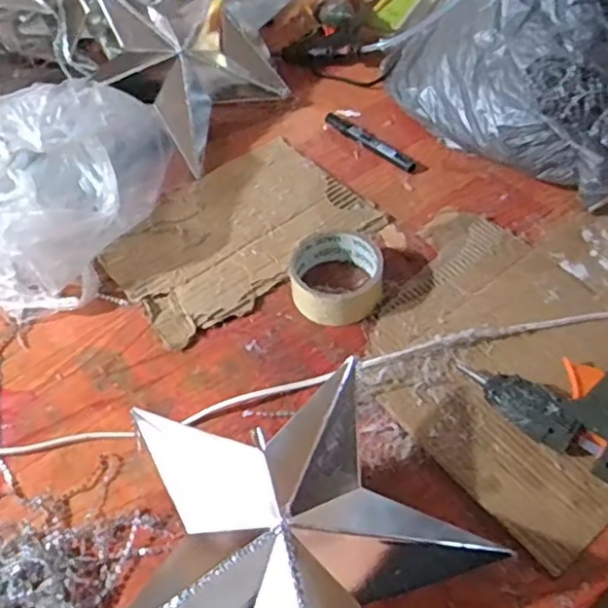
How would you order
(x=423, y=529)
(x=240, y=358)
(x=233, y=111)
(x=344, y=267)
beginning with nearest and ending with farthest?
(x=423, y=529)
(x=240, y=358)
(x=344, y=267)
(x=233, y=111)

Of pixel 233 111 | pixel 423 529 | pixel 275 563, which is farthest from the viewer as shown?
pixel 233 111

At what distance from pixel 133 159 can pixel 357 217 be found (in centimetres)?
25.1

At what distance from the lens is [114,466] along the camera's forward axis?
51.4 centimetres

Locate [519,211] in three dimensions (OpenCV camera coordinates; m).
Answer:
(0.226, -0.097, 0.670)

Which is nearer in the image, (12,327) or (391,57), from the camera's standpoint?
(12,327)

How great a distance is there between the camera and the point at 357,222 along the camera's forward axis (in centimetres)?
65.3

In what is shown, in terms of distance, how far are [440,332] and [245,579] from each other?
286 mm

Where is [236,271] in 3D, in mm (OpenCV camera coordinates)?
(-66, -32, 623)

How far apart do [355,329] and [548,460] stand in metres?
0.190

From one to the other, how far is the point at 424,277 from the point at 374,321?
7.2 cm

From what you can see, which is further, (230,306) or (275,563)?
(230,306)

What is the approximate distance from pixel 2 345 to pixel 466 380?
1.388ft

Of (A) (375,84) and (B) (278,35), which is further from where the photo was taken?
(B) (278,35)

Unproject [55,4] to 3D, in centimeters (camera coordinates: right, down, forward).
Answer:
(-27.9, -33.7, 69.8)

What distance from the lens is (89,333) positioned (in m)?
0.595

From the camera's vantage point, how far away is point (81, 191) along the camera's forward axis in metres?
0.631

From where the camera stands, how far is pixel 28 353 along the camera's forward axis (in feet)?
1.923

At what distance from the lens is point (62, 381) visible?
56.5 centimetres

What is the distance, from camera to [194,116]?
2.337ft

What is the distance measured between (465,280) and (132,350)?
317mm

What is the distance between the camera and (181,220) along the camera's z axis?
673mm

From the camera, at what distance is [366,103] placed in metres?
0.790
